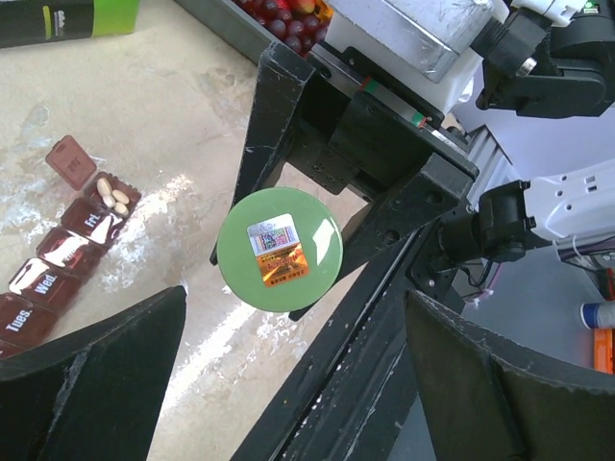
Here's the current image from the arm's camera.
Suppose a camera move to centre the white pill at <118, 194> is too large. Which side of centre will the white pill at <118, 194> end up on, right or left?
right
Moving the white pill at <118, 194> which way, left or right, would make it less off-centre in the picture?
right
